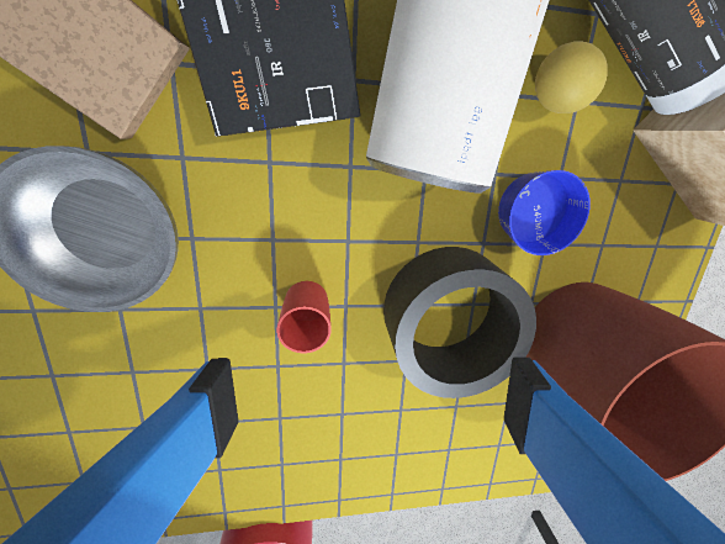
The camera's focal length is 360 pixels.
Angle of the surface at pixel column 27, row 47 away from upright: 90°
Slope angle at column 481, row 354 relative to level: 90°
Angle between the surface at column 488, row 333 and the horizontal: 90°
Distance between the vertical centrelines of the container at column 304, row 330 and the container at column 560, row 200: 18.1 centimeters
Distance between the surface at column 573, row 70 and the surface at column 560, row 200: 9.1 centimeters
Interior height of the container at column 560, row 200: 2.0 centimeters
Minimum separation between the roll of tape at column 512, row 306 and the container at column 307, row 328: 4.2 centimeters
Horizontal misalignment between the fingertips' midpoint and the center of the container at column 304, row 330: 5.1 centimeters
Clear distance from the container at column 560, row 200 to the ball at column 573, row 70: 3.5 centimeters
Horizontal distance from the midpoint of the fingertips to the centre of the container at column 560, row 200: 14.3 centimeters
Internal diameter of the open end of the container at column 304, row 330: 3.0 centimeters
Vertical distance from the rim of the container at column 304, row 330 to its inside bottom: 3.8 centimeters
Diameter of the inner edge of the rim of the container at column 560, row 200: 5.7 centimeters
